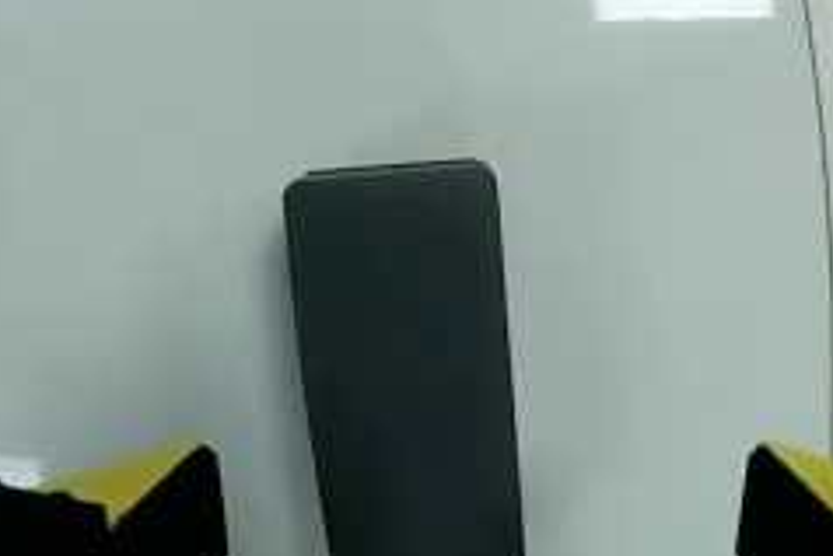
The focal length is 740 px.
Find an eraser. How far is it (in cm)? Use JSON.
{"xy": [411, 379], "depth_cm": 15.8}
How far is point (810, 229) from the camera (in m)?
0.199
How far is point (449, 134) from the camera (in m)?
0.196
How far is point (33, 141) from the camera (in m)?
0.194
